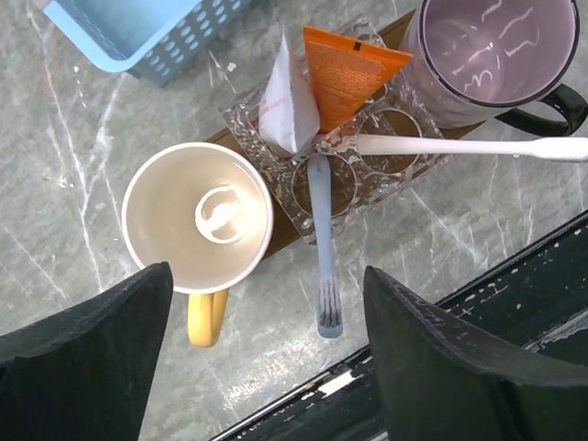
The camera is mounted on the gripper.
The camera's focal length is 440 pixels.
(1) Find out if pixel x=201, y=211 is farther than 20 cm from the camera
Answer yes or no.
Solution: yes
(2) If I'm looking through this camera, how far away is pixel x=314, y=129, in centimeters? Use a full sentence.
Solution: The z-distance from the camera to pixel x=314, y=129 is 19.2 cm.
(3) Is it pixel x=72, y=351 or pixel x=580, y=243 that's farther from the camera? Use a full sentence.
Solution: Ranking pixel x=72, y=351 and pixel x=580, y=243 by depth, the farther comes out as pixel x=580, y=243.
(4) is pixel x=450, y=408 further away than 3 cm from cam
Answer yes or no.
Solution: yes
